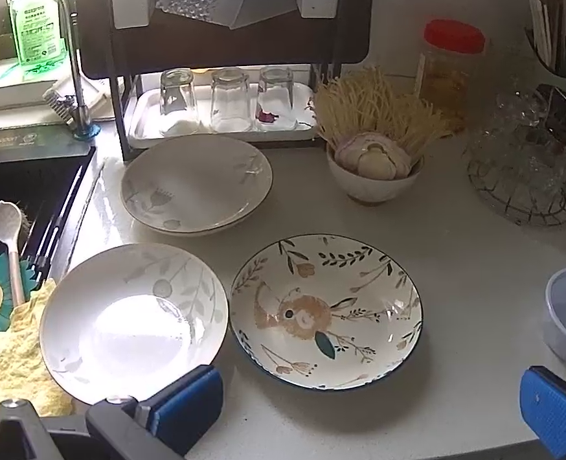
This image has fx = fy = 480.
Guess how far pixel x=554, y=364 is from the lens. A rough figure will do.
0.44 m
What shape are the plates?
Round
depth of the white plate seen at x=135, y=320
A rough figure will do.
0.47 m
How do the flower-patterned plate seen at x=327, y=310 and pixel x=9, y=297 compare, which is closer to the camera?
The flower-patterned plate seen at x=327, y=310
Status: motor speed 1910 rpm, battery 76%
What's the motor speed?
1910 rpm
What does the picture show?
A kitchen counter with three patterned plates, a small bowl holding garlic, some glasses on a tray, and a red-lidded jar, with blue-padded gripper fingers at the bottom.
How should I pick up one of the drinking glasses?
Gently, by its sides
